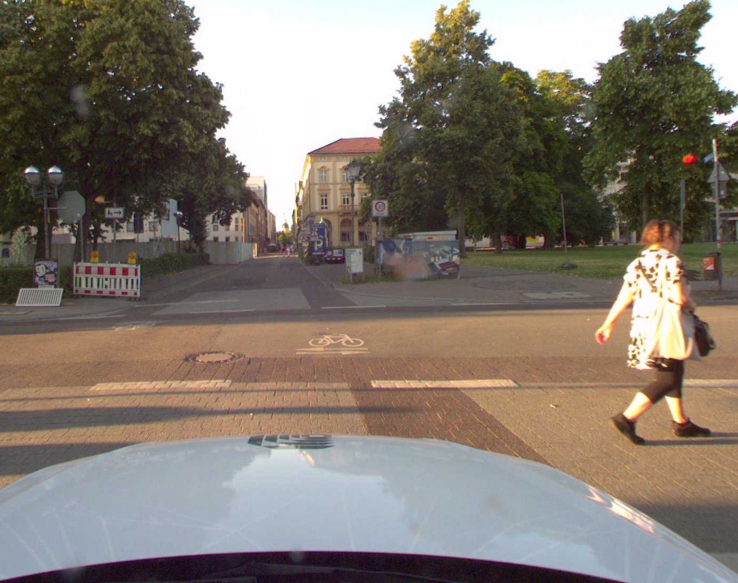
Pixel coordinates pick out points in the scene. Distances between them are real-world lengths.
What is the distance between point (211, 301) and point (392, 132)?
69.5 feet

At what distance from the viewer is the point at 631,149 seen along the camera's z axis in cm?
1968

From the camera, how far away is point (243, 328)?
8525 millimetres

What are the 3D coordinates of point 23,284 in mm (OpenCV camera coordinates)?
(-9677, -137, 13049)

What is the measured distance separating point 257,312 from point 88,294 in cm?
844

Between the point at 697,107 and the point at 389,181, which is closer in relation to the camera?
the point at 697,107

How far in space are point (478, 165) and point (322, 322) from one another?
2313 cm

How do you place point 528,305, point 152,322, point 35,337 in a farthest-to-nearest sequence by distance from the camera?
1. point 528,305
2. point 152,322
3. point 35,337

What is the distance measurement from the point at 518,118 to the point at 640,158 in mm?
11709

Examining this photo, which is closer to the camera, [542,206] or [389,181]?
[542,206]

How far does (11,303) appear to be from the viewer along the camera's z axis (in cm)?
1269

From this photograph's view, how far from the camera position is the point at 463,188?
33.3m

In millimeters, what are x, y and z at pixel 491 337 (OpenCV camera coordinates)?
(1659, 621, 7864)

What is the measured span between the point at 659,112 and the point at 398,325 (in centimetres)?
1606

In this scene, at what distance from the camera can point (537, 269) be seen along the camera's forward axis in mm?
21540

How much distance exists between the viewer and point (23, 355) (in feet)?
21.4

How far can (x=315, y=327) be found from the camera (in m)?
8.47

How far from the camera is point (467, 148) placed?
1149 inches

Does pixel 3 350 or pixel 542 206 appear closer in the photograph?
pixel 3 350

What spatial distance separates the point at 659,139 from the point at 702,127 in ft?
4.45

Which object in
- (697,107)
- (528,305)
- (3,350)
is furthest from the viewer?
(697,107)

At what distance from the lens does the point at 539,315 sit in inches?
389

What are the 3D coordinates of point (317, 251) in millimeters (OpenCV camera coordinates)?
(-4394, -3156, 40945)
